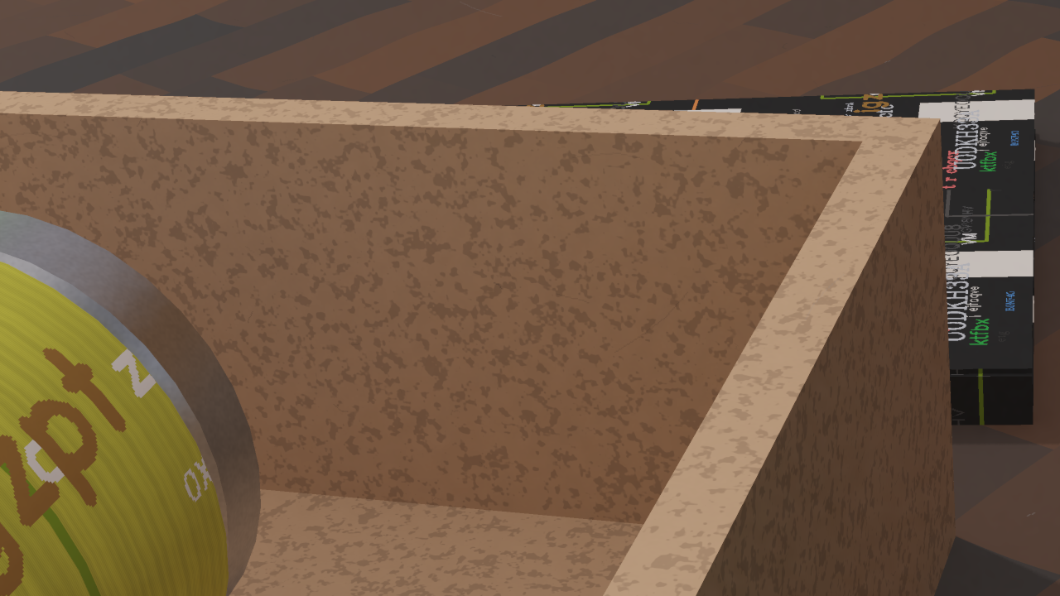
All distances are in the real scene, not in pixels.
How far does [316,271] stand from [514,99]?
20.5cm

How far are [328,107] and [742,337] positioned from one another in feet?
0.260

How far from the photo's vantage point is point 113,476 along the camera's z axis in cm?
32.0

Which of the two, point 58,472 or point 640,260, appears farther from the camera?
point 640,260

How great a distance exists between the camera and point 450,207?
0.397 metres

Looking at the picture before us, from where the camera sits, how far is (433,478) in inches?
16.64

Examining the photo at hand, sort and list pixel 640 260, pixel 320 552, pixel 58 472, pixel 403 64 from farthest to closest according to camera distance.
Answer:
1. pixel 403 64
2. pixel 320 552
3. pixel 640 260
4. pixel 58 472

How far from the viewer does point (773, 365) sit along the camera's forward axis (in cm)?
30.4

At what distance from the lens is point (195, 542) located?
0.334 metres

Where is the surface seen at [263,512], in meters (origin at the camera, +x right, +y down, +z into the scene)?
(-0.047, 0.038, 0.429)

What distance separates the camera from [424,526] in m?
0.419

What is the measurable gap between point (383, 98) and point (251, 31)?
0.077 m

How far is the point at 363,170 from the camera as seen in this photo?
1.310ft

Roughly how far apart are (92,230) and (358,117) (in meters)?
0.057

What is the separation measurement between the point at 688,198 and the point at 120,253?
106mm

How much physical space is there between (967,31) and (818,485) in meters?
0.331

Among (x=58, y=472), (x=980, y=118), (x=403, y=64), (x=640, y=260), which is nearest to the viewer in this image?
(x=58, y=472)

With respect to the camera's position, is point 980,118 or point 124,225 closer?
point 124,225

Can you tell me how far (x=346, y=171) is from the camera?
15.77 inches

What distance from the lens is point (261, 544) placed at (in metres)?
0.420

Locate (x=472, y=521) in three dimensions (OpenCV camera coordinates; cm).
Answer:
(-1.0, 3.9, 41.9)

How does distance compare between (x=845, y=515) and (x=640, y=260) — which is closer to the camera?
(x=845, y=515)

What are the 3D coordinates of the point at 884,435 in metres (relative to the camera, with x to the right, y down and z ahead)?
(0.051, 0.020, 0.346)
